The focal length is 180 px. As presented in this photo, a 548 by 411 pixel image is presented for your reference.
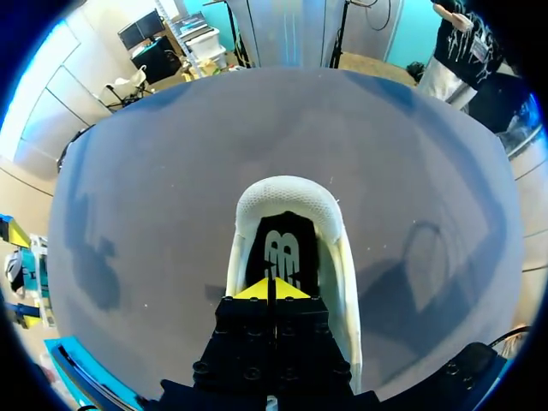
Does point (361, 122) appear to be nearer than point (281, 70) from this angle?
Yes

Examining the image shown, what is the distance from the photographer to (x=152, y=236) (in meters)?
0.196

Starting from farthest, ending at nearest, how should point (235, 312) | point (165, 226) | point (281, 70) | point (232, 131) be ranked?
point (281, 70) → point (232, 131) → point (165, 226) → point (235, 312)

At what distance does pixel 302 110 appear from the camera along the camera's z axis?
8.65 inches

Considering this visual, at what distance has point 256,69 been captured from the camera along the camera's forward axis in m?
0.255

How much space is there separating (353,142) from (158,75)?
99.23 inches

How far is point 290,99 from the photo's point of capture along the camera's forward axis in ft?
0.745

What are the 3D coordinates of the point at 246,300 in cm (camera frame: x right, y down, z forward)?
(-1.2, 4.2, 7.7)

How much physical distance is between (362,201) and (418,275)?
0.118m

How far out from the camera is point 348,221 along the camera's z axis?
17.9cm

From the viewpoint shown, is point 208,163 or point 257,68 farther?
point 257,68

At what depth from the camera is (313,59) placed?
462mm

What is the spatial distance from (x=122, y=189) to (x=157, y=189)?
93 mm

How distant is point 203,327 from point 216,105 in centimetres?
30.5

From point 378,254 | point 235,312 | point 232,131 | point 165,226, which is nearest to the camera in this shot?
point 235,312

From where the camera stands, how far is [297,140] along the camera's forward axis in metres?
0.208

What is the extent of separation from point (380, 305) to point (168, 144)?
13.87 inches

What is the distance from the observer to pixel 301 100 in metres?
0.225

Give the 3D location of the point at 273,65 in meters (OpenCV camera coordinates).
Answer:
(0.003, -0.507, 0.489)

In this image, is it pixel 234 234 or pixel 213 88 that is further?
pixel 213 88

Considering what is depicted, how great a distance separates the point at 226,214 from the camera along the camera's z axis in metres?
0.193

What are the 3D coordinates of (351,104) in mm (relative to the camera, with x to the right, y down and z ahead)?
(117, -155, 217)

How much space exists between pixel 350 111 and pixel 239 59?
0.975 meters
